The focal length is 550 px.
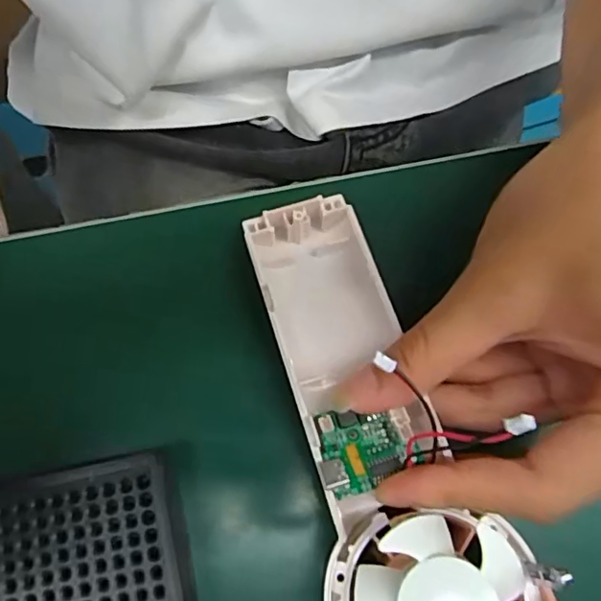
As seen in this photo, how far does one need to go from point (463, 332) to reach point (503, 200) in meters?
0.045

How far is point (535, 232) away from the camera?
0.159 meters

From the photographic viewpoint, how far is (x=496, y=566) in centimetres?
14.7

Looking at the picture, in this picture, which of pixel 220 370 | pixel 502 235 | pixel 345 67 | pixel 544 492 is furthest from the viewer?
pixel 345 67

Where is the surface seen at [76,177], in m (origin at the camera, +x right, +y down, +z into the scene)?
(-0.151, -0.082, 0.365)

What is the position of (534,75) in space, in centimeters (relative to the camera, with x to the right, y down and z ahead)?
(14.6, -14.0, 36.2)

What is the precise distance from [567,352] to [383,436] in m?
0.060

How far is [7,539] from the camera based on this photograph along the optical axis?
173mm

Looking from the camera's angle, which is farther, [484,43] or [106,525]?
[484,43]

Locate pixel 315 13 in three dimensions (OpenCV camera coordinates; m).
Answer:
(0.008, -0.155, 0.308)

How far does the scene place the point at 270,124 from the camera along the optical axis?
13.39 inches

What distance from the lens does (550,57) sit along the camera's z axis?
359 millimetres

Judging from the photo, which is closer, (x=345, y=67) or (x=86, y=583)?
(x=86, y=583)

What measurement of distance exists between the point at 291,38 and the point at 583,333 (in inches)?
9.46

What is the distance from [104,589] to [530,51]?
37.8 cm

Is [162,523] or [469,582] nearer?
[469,582]

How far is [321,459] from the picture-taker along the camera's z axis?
0.571 feet

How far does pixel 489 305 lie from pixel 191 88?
252 mm

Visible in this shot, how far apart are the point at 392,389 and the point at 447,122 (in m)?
0.225

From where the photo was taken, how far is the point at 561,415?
17.5cm

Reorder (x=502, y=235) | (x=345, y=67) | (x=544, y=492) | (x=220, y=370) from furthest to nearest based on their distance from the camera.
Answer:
(x=345, y=67) → (x=220, y=370) → (x=502, y=235) → (x=544, y=492)

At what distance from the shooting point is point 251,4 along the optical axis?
1.008ft

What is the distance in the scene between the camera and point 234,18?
31.1 cm
